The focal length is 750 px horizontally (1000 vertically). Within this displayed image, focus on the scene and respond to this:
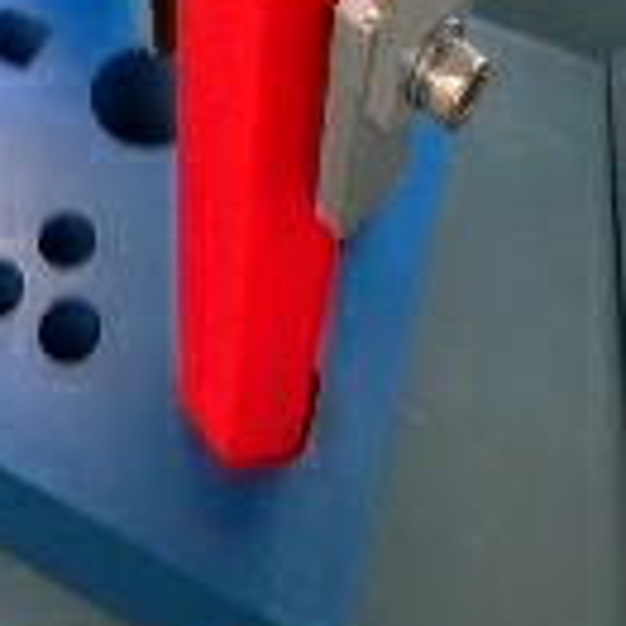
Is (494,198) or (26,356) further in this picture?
(494,198)

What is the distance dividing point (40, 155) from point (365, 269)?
11.5 centimetres

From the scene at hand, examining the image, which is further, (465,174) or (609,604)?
(465,174)

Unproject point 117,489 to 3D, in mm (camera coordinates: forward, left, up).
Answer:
(201, 53, -36)

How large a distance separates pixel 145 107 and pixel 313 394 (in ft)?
0.42

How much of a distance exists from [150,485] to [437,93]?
12.3 centimetres

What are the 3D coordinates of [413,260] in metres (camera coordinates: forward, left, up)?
(0.260, -0.034, 0.014)

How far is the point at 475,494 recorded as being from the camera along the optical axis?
28.3cm

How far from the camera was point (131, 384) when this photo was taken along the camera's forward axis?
21.6 cm

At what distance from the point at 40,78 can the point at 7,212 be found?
0.165 ft

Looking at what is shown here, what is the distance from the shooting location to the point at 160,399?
0.22m

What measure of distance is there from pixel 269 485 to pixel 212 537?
20 millimetres

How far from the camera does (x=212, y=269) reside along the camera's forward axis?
174 millimetres

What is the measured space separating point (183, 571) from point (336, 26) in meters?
0.12

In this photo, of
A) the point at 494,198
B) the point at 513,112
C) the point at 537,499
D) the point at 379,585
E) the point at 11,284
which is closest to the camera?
the point at 11,284

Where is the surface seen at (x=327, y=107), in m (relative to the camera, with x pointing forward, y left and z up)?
(0.135, -0.002, 0.028)

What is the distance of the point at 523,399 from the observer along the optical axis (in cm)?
30.7

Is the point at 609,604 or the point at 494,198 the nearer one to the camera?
the point at 609,604

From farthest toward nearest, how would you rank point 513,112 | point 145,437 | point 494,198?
1. point 513,112
2. point 494,198
3. point 145,437

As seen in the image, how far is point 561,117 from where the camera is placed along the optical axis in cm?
39.2

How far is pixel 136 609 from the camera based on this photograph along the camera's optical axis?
224 millimetres

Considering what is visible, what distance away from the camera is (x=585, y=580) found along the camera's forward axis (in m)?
0.28

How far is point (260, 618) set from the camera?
197 millimetres
